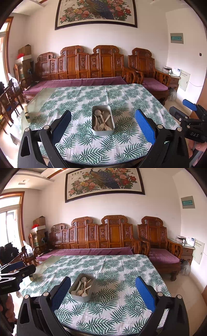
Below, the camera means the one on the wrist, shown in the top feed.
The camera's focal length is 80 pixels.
<question>Depth of the carved wooden bench at (82, 64) from the viewer? Measure in m. Round it. Leave out the unit.</question>
<answer>1.5</answer>
<question>From this vantage point, how far off is the fern-print cloth at (116, 95)? Measure in m. Round it. Leave out the unit.</question>
<answer>0.8</answer>
<question>depth check: the purple cushion at (77, 82) beyond the table at (90, 152)? True or false?</question>
<answer>True</answer>
<question>For this image, determine the depth of the armchair at (144, 64). Measure in m. Round it. Leave out the unit.</question>
<answer>1.6</answer>
<question>If you measured straight from the table at (90, 152) to the carved wooden bench at (82, 64) with a ruler, what would you get? Measure in m. Round it. Leave out the unit.</question>
<answer>1.5</answer>
